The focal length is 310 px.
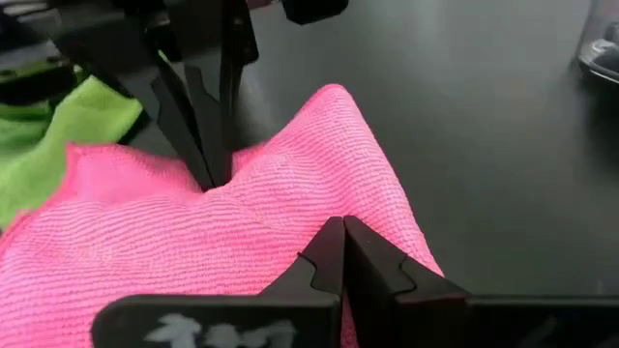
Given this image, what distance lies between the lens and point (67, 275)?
106 mm

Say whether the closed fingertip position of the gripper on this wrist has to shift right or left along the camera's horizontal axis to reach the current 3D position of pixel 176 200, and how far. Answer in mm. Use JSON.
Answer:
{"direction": "left", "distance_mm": 66}

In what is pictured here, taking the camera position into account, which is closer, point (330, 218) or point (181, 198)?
point (330, 218)

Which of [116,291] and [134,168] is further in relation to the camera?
[134,168]

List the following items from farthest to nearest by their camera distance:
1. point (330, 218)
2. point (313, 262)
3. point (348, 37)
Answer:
point (348, 37), point (330, 218), point (313, 262)

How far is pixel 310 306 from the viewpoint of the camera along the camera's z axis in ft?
0.111

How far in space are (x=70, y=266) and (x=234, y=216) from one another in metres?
0.059

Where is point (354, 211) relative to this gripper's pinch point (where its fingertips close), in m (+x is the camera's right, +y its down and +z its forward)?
(0.005, -0.006, 0.003)

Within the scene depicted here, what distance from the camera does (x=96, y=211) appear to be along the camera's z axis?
0.417ft

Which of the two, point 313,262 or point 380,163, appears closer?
point 313,262

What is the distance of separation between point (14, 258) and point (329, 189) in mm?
116

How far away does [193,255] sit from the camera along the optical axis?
11.2 centimetres

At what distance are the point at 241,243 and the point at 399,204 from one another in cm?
5.8

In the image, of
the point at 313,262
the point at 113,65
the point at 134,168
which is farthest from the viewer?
the point at 134,168

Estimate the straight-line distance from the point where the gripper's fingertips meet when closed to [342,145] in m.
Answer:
0.034

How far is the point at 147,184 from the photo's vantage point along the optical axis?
14.5cm

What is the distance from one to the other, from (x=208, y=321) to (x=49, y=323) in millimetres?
98

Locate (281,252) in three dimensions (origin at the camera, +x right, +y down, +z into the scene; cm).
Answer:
(-1.0, 2.7, 11.0)

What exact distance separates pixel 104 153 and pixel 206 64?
73 millimetres

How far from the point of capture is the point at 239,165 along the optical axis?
14.3 centimetres

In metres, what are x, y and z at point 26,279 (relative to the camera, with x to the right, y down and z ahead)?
(-0.095, 0.035, 0.103)

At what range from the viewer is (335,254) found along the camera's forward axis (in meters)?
0.074

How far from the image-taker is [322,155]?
12.7cm

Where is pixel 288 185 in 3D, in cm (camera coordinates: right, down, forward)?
(-0.8, 0.4, 12.1)

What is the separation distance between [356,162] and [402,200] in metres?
0.022

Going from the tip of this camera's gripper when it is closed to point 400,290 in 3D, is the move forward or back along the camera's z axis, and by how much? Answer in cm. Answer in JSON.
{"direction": "back", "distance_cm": 5.1}

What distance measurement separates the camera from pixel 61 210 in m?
0.128
